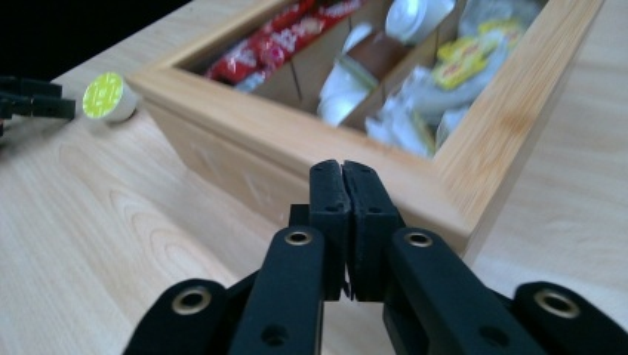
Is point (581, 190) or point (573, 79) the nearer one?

Point (581, 190)

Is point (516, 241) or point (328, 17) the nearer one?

Point (516, 241)

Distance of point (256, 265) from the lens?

Around 20.7 cm

